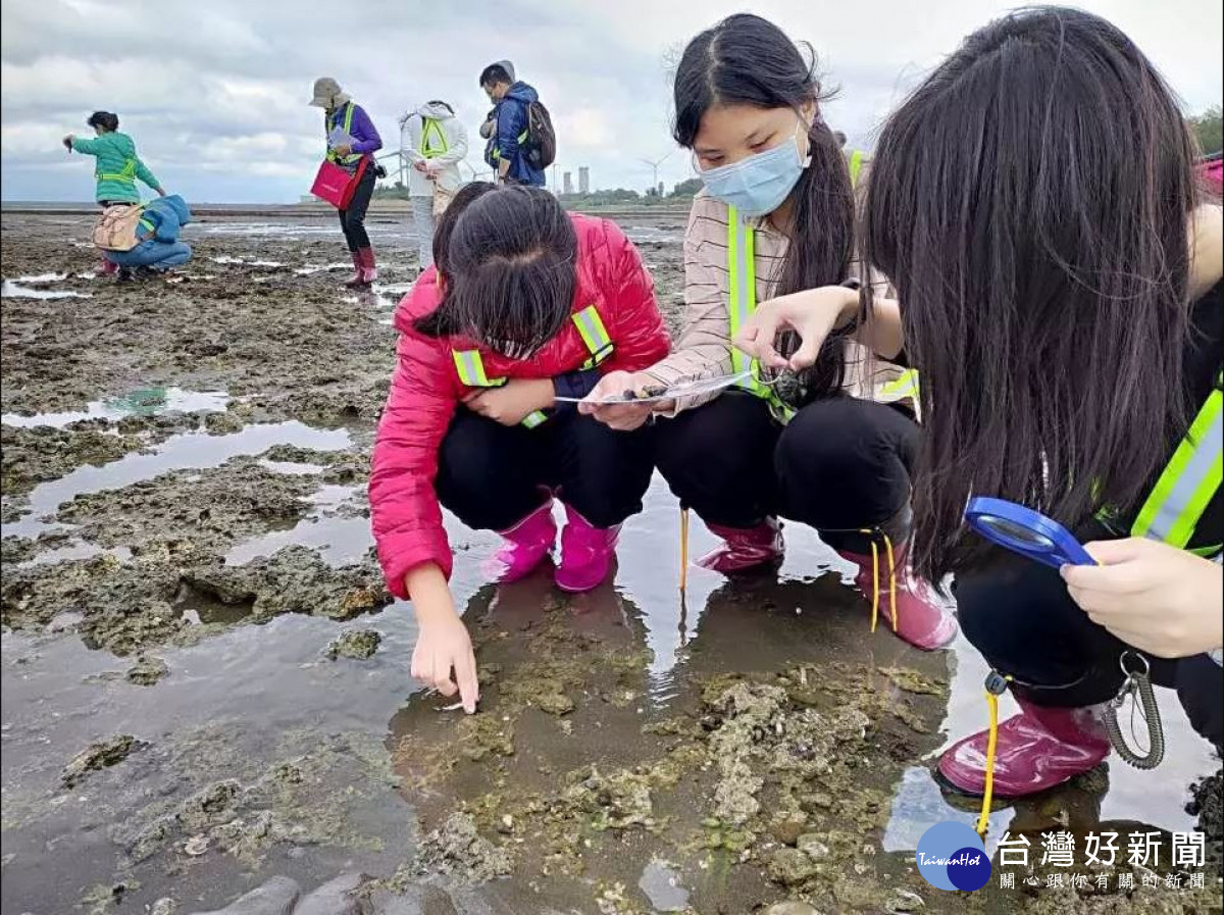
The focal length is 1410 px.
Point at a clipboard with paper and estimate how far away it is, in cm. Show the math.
Pixel: (666, 392)
Edge pixels: (558, 401), (749, 374)
Size in pixels = sqrt((749 - 558)^2 + (401 - 374)^2) = 193 px
Actual size ≈ 24.4 cm
Distance from the camera = focal length * actual size / size in pixels = 1410 * 24.4 / 193 = 178.3 cm
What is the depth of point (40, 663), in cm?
172.2
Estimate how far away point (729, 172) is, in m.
1.781
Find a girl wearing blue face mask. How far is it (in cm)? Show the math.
Pixel: (759, 259)
Edge pixels: (724, 19), (901, 637)
Size in pixels = sqrt((901 - 724)^2 + (637 - 19)^2) = 643 px
Actual size ≈ 84.3 cm
Distance from the camera = focal length * actual size / size in pixels = 1410 * 84.3 / 643 = 184.9 cm
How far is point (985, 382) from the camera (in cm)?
129.3
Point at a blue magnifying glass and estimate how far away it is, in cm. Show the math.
Pixel: (1024, 532)
Edge pixels: (966, 508), (1095, 563)
Size in pixels = sqrt((1095 - 966)^2 + (563 - 508)^2) = 140 px
Actual size ≈ 12.0 cm
Distance from the camera = focal length * actual size / size in pixels = 1410 * 12.0 / 140 = 120.9 cm
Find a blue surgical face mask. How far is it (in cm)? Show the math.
Pixel: (758, 179)
Edge pixels: (714, 197), (810, 157)
Size in pixels = sqrt((810 - 714)^2 + (197 - 157)^2) = 104 px
Actual size ≈ 13.3 cm
Distance from the camera = focal length * actual size / size in pixels = 1410 * 13.3 / 104 = 180.3 cm
